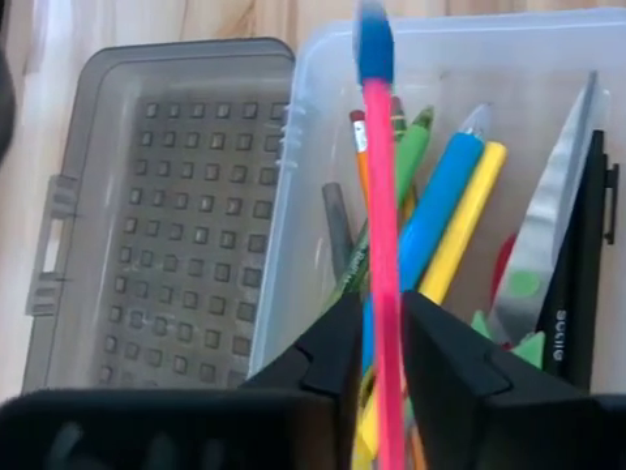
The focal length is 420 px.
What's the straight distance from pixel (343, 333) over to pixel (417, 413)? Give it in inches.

around 1.0 in

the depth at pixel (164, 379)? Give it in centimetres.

around 22.5 cm

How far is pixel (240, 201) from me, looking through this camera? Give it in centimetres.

around 22.0 cm

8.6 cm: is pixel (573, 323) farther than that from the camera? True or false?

true

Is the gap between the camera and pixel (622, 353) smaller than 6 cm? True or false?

false

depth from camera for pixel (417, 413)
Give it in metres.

around 0.087 m

